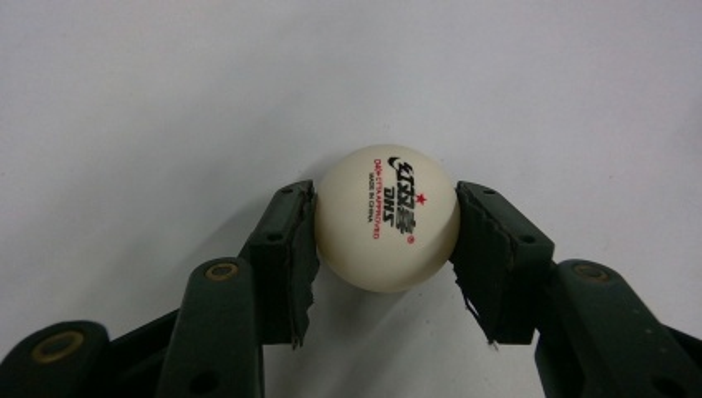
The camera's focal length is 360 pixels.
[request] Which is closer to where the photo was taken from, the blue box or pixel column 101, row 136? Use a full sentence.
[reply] The camera can't see the blue box from here.
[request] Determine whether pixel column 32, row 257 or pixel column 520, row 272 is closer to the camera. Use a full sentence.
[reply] Comparing how far pixel column 32, row 257 and pixel column 520, row 272 are from the camera, the nearer is pixel column 520, row 272.
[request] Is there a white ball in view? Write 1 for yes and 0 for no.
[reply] 1
